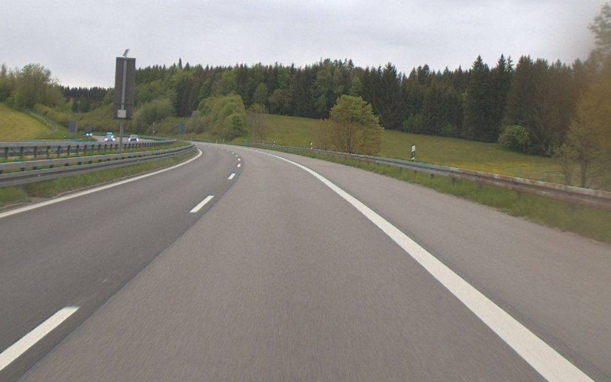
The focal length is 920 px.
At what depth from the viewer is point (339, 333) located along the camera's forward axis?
749cm

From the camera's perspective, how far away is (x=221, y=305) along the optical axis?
8625 millimetres

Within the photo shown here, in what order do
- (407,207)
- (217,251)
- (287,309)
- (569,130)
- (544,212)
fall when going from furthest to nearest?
(569,130)
(407,207)
(544,212)
(217,251)
(287,309)

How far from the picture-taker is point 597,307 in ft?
28.1

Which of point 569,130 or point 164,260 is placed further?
point 569,130

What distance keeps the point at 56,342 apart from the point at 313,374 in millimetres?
2131

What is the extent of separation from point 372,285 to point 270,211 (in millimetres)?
10240

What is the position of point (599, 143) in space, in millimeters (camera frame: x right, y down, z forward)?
(10905, -1673, 33763)

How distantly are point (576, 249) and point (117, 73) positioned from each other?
129ft

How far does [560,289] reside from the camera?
963cm

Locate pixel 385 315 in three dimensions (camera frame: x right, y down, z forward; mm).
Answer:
(708, 1049, 8183)

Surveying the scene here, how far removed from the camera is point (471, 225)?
16863mm

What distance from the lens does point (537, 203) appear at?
2050 cm

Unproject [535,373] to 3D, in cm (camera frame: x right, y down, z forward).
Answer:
(151, 114, 608)

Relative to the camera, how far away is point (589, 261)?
1189 cm

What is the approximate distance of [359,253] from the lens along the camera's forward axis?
41.3ft

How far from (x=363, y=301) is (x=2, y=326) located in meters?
3.30

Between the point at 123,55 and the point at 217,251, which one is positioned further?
the point at 123,55

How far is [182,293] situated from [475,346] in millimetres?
3467

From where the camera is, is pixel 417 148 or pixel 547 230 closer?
pixel 547 230

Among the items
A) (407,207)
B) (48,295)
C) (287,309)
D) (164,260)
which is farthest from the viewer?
(407,207)

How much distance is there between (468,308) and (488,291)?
3.24 feet

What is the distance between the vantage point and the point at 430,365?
250 inches
